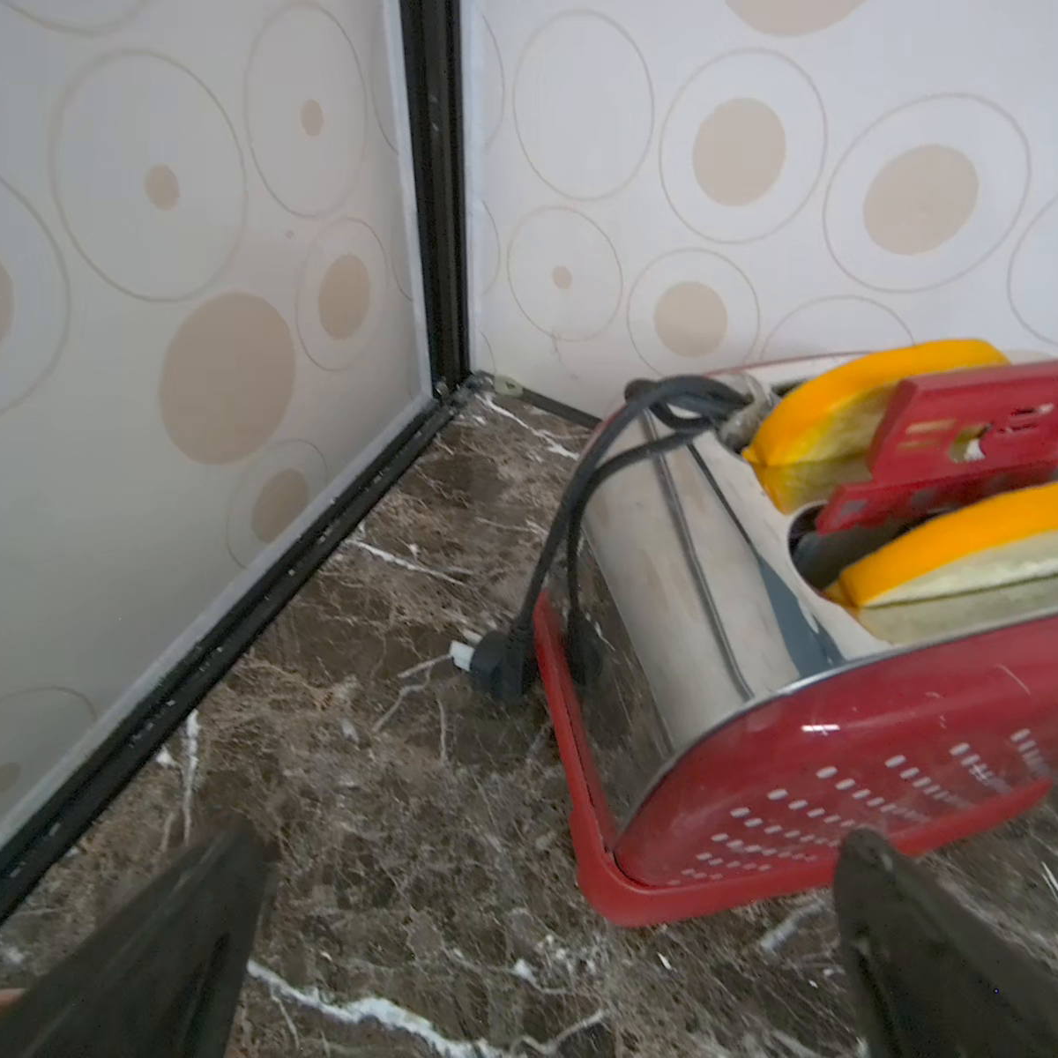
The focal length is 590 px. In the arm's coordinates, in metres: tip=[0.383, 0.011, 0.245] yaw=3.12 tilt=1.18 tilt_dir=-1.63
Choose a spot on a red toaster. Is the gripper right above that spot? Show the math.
Red toaster: pixel (759, 725)
Spot straight below the gripper: (485, 1001)
Gap right in the image ≈ 0.073 m
Gap up in the image ≈ 0.050 m
Image right, in the arm's axes = (cos(yaw), sin(yaw)) = (cos(3.12), sin(3.12)) = (-1.000, 0.022)
Image up, in the arm's axes = (-sin(yaw), cos(yaw)) = (-0.022, -1.000)
Move = gap right * image right + gap up * image up = 0.073 * (-1.000, 0.022) + 0.050 * (-0.022, -1.000) = (-0.074, -0.048) m
Target = tip + move = (0.383, 0.011) + (-0.074, -0.048) = (0.309, -0.037) m
Length of the move = sqrt((-0.074)^2 + (-0.048)^2) = 0.088 m
Lined up (within 0.02 m)? 0.088 >= 0.02, so no
